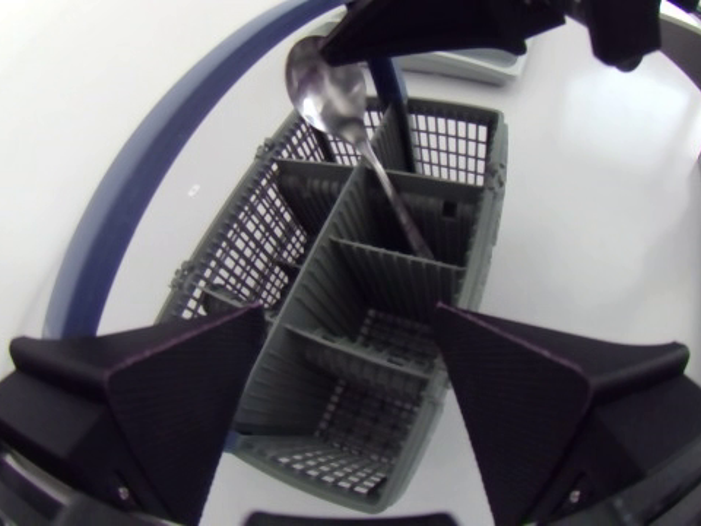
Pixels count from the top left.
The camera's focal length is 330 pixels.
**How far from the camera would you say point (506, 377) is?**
Around 6.4 cm.

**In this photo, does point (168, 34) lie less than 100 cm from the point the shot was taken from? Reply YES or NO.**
YES.

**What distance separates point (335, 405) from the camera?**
Around 22.4 cm.

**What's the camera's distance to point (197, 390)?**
Around 6.8 cm.

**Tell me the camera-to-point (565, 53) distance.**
Around 37.0 cm.

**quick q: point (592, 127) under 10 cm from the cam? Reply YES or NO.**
NO.

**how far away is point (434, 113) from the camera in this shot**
Around 19.8 cm.

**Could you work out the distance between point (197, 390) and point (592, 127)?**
Around 43.1 cm.

